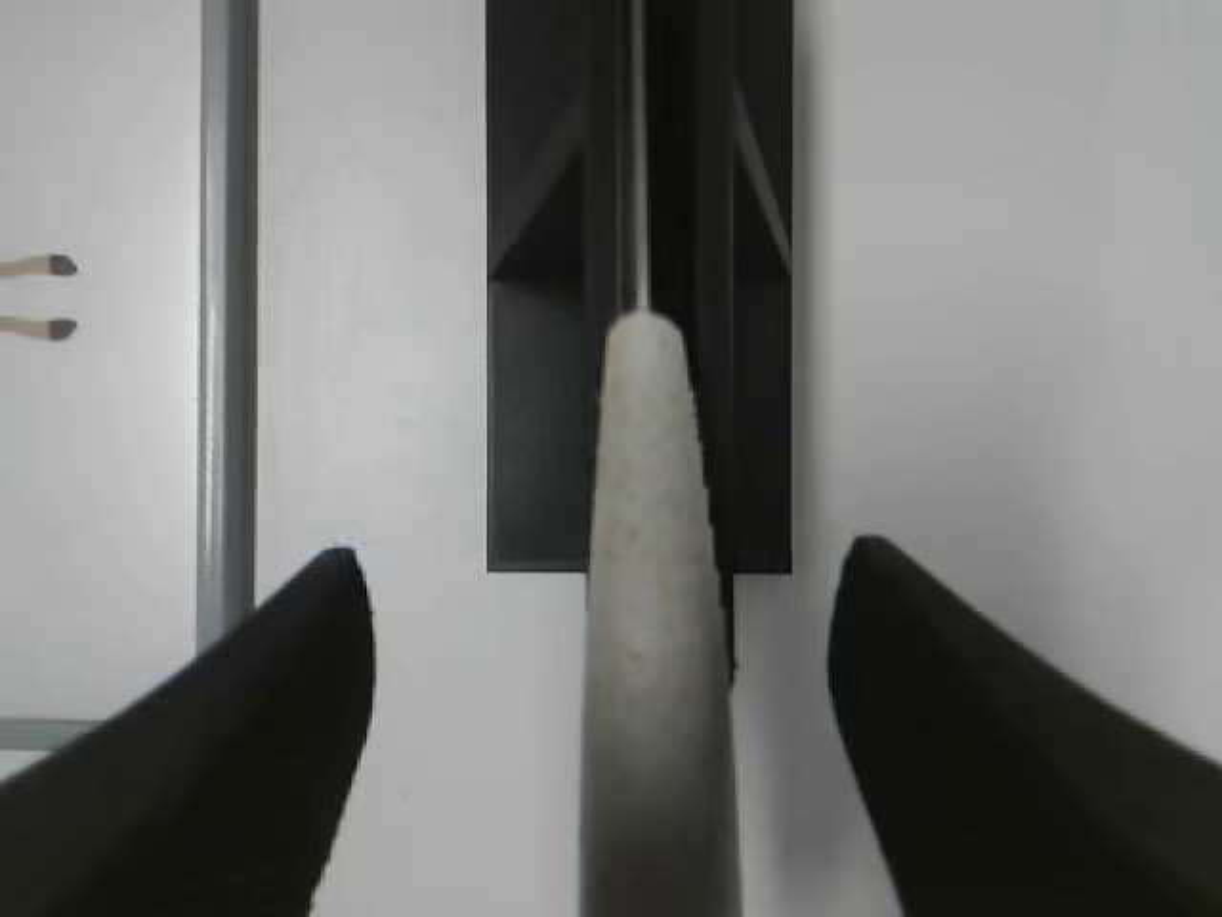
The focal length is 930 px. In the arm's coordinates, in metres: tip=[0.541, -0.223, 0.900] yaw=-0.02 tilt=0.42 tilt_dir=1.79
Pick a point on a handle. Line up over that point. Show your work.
Handle: pixel (659, 669)
Where the gripper would land: (605, 620)
Error right in the image: about 0.007 m
Error up in the image: about -0.001 m
Image right, in the arm's axes = (cos(yaw), sin(yaw)) = (cos(-0.02), sin(-0.02)) = (1.000, -0.020)
Image up, in the arm's axes = (-sin(yaw), cos(yaw)) = (0.020, 1.000)
Move = error right * image right + error up * image up = 0.007 * (1.000, -0.020) + (-0.001) * (0.020, 1.000) = (0.007, -0.001) m
Goal = tip + move = (0.541, -0.223) + (0.007, -0.001) = (0.548, -0.224) m
Distance to move = sqrt(0.007^2 + (-0.001)^2) = 0.007 m
Lined up already (within 0.02 m)? 0.007 < 0.02, so yes
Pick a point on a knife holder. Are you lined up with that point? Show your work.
Knife holder: pixel (545, 423)
Where the gripper would land: (605, 620)
Error right in the image: about -0.025 m
Error up in the image: about 0.022 m
Image right, in the arm's axes = (cos(yaw), sin(yaw)) = (cos(-0.02), sin(-0.02)) = (1.000, -0.020)
Image up, in the arm's axes = (-sin(yaw), cos(yaw)) = (0.020, 1.000)
Move = error right * image right + error up * image up = -0.025 * (1.000, -0.020) + 0.022 * (0.020, 1.000) = (-0.025, 0.022) m
Goal = tip + move = (0.541, -0.223) + (-0.025, 0.022) = (0.516, -0.201) m
Distance to move = sqrt((-0.025)^2 + 0.022^2) = 0.033 m
Lined up (within 0.02 m)? 0.033 >= 0.02, so no
